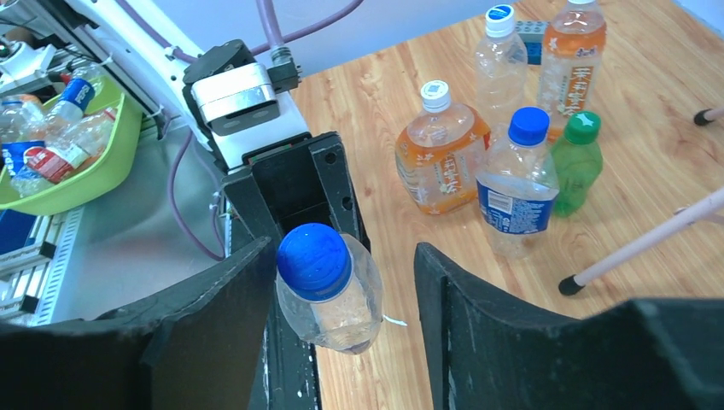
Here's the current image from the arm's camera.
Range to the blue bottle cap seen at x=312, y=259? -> The camera is 15.0 cm from the blue bottle cap seen at x=312, y=259.
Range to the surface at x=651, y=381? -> The camera is 3.1 cm from the surface at x=651, y=381.
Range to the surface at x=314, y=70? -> The camera is 81.9 cm from the surface at x=314, y=70.
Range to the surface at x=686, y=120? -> The camera is 50.5 cm from the surface at x=686, y=120.
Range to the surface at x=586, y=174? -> The camera is 40.2 cm from the surface at x=586, y=174.
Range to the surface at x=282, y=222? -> The camera is 26.5 cm from the surface at x=282, y=222.
